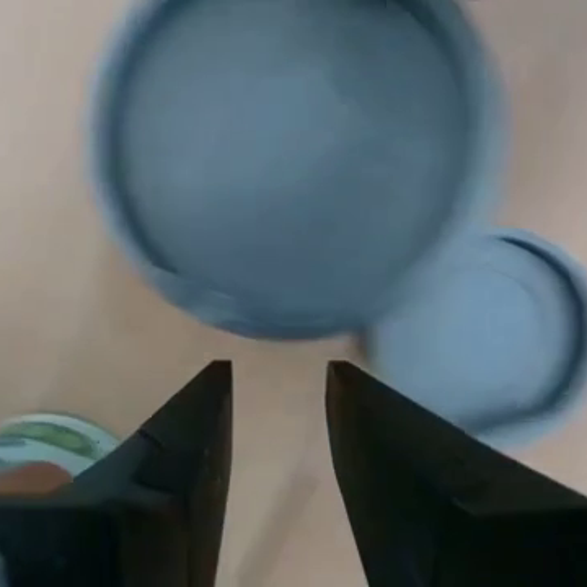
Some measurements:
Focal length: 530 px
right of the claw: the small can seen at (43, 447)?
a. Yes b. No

b

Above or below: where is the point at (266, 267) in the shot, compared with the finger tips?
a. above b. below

a

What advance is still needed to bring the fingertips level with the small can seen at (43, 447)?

1.2 cm

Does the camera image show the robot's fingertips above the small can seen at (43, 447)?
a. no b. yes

b

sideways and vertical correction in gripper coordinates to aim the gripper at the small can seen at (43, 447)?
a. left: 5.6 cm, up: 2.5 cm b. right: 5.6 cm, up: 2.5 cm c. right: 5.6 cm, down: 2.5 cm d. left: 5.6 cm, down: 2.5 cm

d

